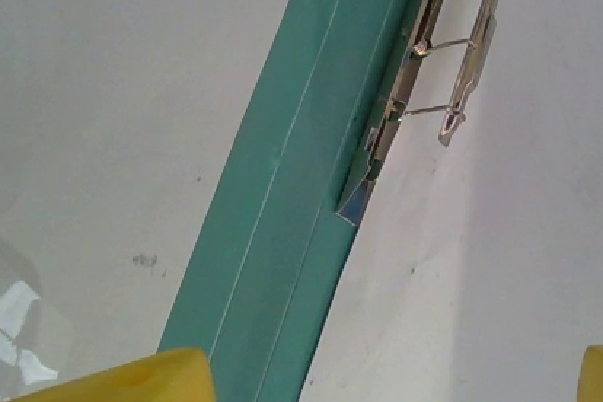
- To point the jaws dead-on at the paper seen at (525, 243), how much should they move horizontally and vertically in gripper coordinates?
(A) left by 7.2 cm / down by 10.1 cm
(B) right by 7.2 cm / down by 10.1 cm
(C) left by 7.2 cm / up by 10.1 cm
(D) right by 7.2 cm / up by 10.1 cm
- B
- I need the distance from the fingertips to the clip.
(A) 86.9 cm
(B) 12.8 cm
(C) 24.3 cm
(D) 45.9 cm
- B
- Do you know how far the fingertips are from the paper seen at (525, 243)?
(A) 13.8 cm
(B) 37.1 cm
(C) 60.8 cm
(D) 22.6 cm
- D
